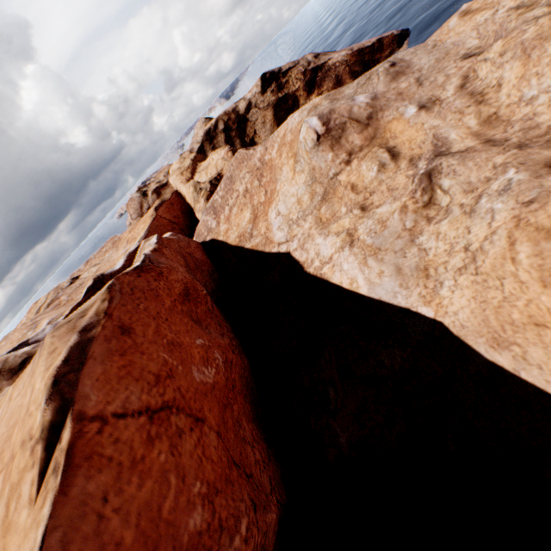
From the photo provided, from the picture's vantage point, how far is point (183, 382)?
7320mm

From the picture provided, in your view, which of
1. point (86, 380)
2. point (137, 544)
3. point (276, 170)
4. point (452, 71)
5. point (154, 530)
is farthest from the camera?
point (276, 170)

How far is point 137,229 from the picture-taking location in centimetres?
3481

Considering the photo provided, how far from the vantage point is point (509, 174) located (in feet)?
29.1

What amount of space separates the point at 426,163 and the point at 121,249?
112 ft

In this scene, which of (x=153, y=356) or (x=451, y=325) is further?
(x=451, y=325)

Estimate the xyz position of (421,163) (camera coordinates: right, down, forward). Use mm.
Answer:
(6501, -5005, 12273)

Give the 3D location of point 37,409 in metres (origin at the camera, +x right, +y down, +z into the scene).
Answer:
(-4.56, 2.56, 5.27)

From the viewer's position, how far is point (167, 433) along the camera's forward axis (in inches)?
228

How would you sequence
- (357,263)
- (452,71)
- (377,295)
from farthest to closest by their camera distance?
(452,71) > (357,263) > (377,295)

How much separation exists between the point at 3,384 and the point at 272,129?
43.4 metres

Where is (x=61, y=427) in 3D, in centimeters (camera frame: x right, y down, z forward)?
(-376, 267, 484)

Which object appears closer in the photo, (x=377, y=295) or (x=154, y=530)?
(x=154, y=530)

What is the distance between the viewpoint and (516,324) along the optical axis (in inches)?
305

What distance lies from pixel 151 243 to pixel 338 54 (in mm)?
41957

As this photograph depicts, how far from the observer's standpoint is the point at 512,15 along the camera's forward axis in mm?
12133

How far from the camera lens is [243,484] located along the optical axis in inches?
276

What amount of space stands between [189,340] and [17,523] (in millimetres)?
5229

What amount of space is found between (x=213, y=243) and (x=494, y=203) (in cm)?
1927

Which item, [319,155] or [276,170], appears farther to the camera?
[276,170]

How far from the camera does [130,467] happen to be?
4801 millimetres

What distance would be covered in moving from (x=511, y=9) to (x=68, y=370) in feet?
70.5

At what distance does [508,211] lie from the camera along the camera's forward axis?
27.4ft
